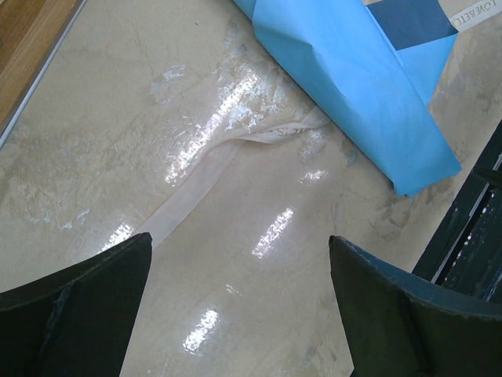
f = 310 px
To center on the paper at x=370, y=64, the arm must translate right.
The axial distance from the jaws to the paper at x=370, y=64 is 8.3 inches.
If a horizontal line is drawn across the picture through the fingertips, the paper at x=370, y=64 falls above it.
